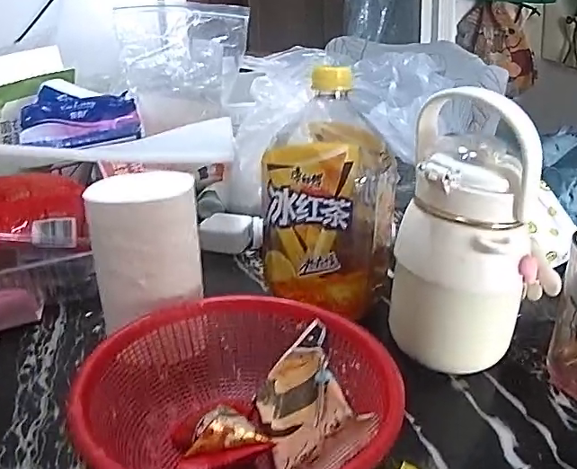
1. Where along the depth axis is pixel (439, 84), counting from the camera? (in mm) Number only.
763
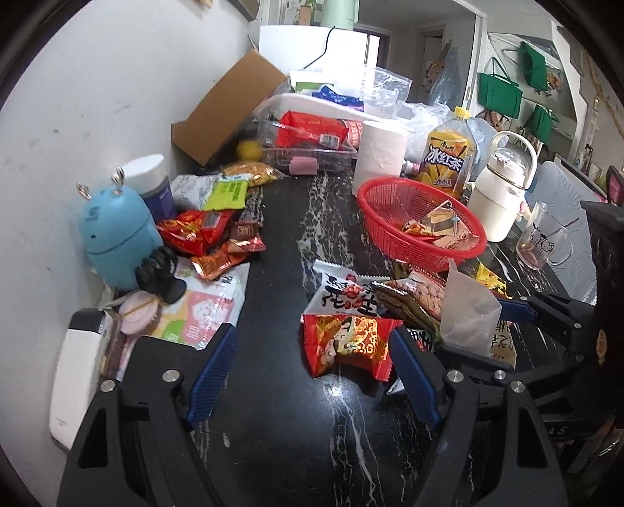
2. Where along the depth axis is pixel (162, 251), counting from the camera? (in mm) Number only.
201
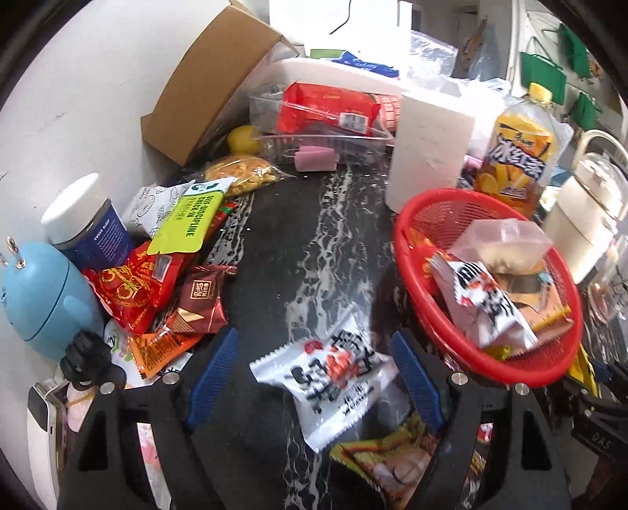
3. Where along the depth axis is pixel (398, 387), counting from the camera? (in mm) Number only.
136
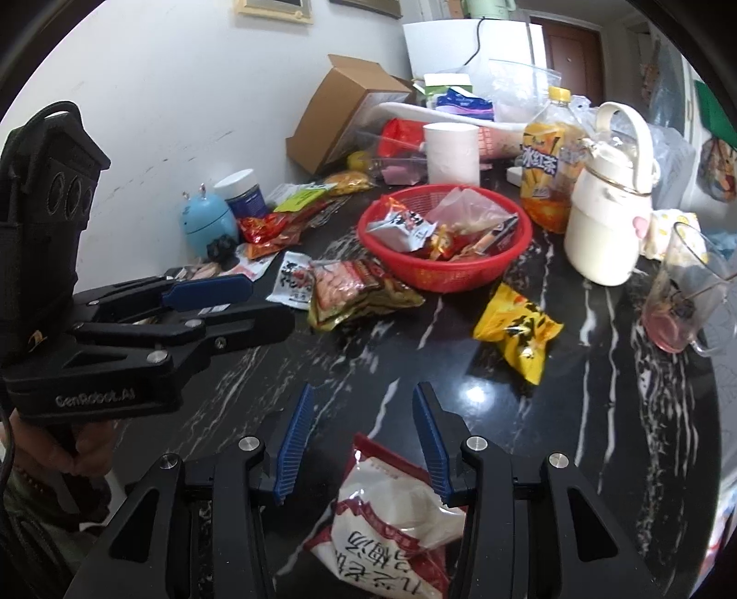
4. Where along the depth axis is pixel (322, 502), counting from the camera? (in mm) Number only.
159
